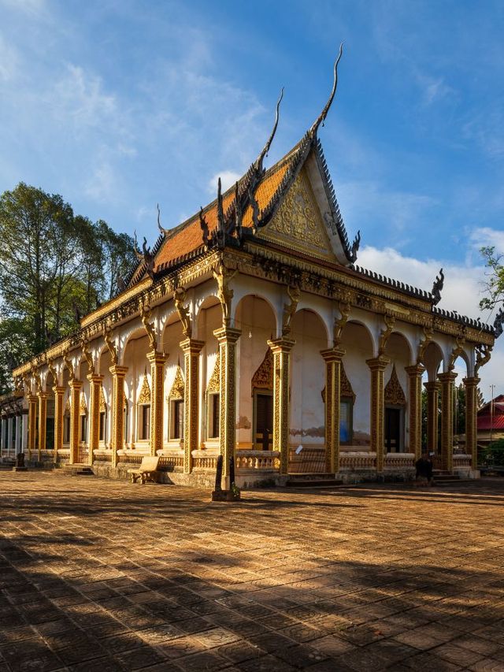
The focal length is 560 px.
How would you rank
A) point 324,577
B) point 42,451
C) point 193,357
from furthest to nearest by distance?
point 42,451
point 193,357
point 324,577

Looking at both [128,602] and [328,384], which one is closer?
[128,602]

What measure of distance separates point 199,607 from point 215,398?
12.3 meters

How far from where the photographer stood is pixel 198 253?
13547 mm

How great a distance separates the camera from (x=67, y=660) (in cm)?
295

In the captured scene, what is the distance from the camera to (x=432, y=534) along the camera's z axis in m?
6.90

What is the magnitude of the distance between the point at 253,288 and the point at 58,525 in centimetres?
761

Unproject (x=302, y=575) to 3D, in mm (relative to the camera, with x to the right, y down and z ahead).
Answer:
(423, 2025, 4715)

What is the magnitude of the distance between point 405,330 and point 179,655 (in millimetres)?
16095

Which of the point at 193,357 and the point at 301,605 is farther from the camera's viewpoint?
the point at 193,357

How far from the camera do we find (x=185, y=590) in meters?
4.25

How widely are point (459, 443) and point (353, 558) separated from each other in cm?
2105

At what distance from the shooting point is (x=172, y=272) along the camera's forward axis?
48.3ft

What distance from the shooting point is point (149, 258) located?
55.4ft

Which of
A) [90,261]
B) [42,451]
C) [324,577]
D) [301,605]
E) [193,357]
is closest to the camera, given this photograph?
[301,605]

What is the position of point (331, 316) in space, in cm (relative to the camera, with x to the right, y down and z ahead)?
(220, -55, 1551)

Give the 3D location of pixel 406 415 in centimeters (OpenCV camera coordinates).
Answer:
(556, 286, 2002)

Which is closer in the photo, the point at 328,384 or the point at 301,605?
the point at 301,605

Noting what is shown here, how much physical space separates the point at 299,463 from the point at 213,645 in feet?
42.2

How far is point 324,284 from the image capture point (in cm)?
1497

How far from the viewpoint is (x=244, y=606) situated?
152 inches

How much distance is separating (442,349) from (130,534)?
1554 cm

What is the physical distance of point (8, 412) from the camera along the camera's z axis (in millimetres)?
35375
